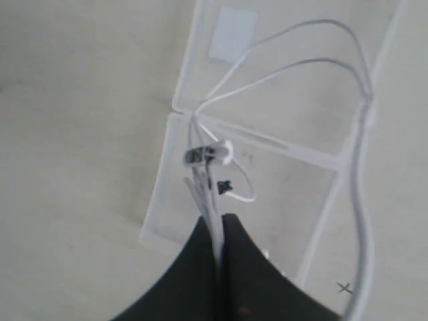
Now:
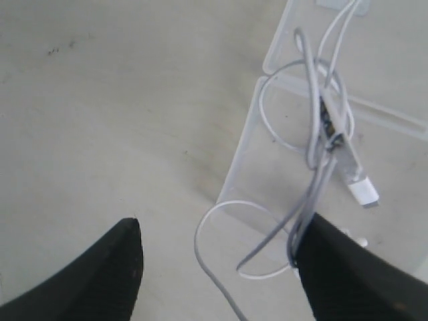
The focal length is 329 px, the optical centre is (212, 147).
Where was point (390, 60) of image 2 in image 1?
[264, 98]
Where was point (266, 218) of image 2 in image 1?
[186, 232]
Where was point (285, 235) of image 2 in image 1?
hidden
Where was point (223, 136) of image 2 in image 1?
[145, 164]
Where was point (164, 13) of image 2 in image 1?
[88, 62]
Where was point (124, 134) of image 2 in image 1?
[54, 169]
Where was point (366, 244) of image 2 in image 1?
[263, 243]
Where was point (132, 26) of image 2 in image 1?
[58, 72]
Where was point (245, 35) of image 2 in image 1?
[157, 80]
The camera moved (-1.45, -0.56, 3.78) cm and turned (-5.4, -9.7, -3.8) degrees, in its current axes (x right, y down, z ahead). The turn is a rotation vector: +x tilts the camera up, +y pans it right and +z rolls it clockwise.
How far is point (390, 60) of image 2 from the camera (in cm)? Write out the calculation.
Same point in image 1: (264, 98)
Lens distortion: small
Without the rotation = (264, 98) rotated by (5.4, 9.7, 3.8) degrees = (329, 69)
Parallax in x = 329 - 390 = -61 px
Pixels from centre = 329 - 212 = 117 px
Depth = (focal length · move right - pixels from centre · move ahead) / parallax = (329 · (-1.45) - 117 · 3.78) / (-61) = (-477.05 - 442.26) / (-61) = -919.31 / (-61) = 15.1 cm
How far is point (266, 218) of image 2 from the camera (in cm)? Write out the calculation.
Same point in image 1: (186, 232)
Lens distortion: small
Without the rotation = (186, 232) rotated by (5.4, 9.7, 3.8) degrees = (237, 200)
Parallax in x = 237 - 266 = -29 px
Pixels from centre = 237 - 212 = 25 px
Depth = (focal length · move right - pixels from centre · move ahead) / parallax = (329 · (-1.45) - 25 · 3.78) / (-29) = (-477.05 - 94.5) / (-29) = -571.55 / (-29) = 19.7 cm
